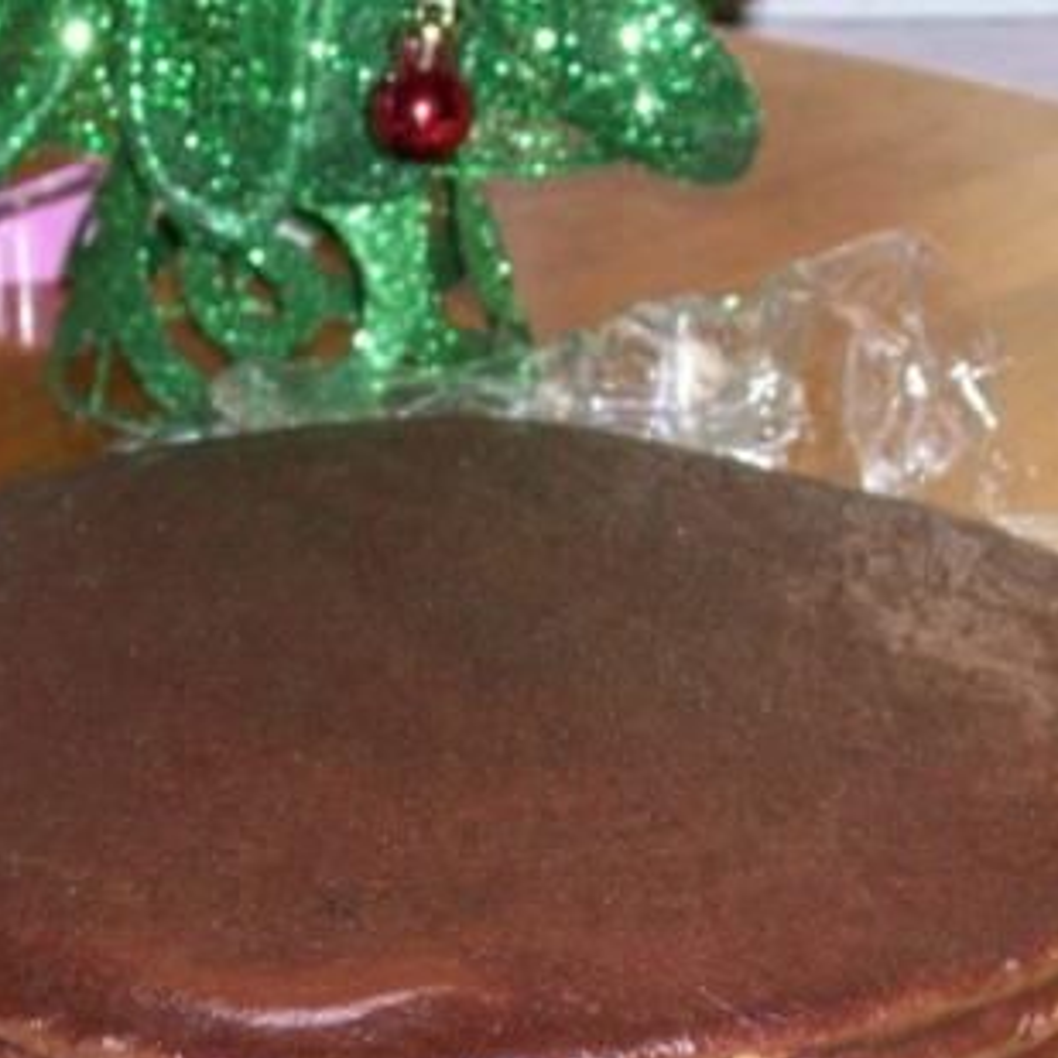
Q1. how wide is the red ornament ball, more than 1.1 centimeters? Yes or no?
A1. yes

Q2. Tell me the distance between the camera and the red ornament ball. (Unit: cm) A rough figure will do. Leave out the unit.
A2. 103

